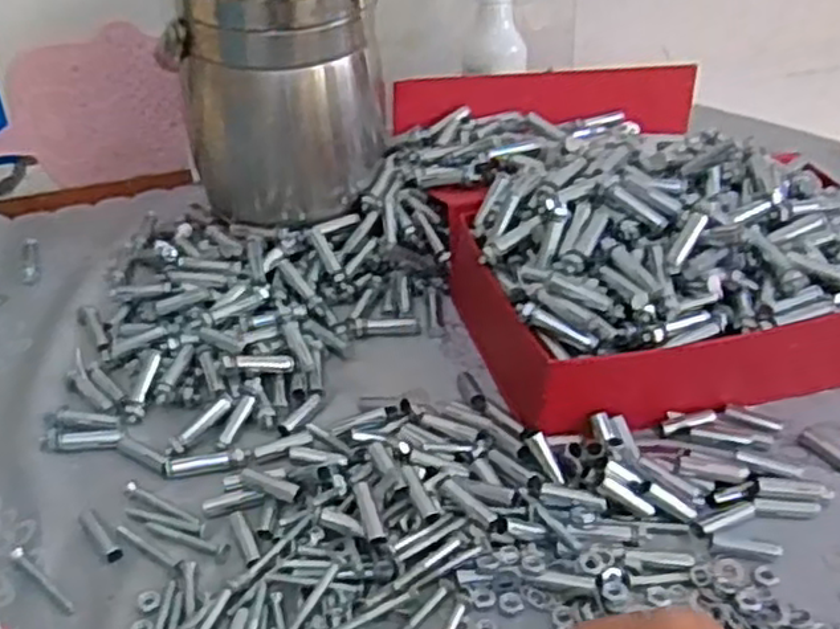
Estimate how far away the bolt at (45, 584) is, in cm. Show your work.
Endpoints: (11, 550), (73, 614)
Actual size: about 5.1 cm
Apparent size = sqrt((73 - 11)^2 + (614 - 550)^2) = 89 px
Focal length: about 860 px
Depth = focal length * actual size / apparent size = 860 * 5.1 / 89 = 49.3 cm
